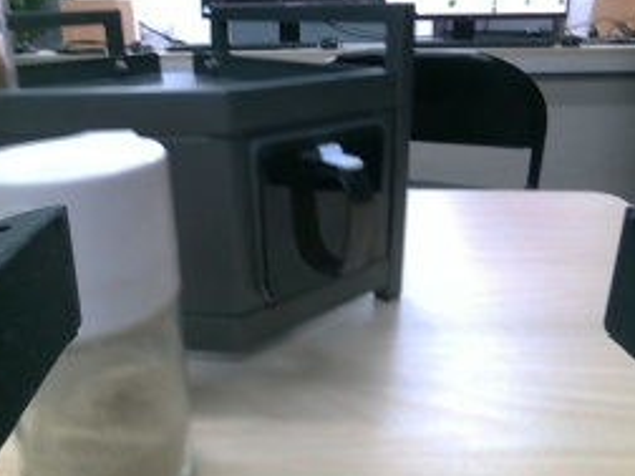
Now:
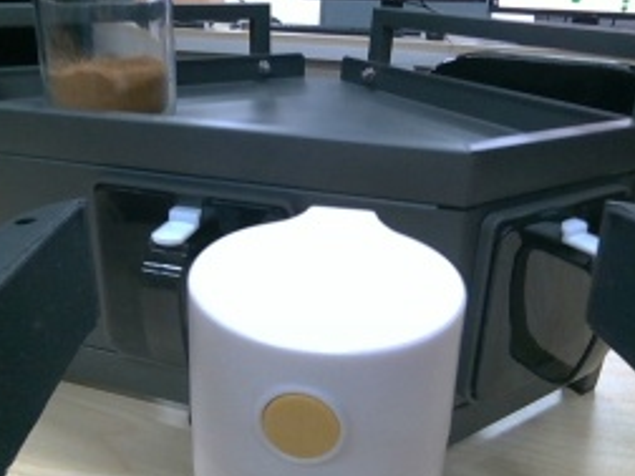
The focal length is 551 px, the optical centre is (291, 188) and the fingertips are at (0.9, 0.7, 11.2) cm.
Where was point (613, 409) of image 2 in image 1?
[411, 308]
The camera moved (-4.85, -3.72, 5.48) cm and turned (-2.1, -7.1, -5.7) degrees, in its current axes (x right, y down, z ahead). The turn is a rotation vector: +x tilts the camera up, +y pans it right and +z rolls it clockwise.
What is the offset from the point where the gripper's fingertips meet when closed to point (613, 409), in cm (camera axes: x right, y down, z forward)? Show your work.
Same point in image 1: (411, 308)
Lens distortion: small
Without the rotation = (411, 308) rotated by (2.1, 7.1, 5.7) degrees = (471, 306)
Disparity in x = 471 - 613 = -142 px
Pixels from centre = 471 - 291 = 180 px
Depth = (focal length · move right - pixels from centre · move ahead) / disparity = (551 · (-4.85) - 180 · 5.48) / (-142) = (-2672.35 - 986.4) / (-142) = -3658.75 / (-142) = 25.8 cm
Right of the camera ≈ 15.3 cm
Down from the camera ≈ 10.5 cm
Offset = (right, down, depth) - fingertips = (15.3, 10.5, 25.8) - (0.9, 0.7, 11.2) = (14.4, 9.8, 14.6) cm
Between the fingers? no
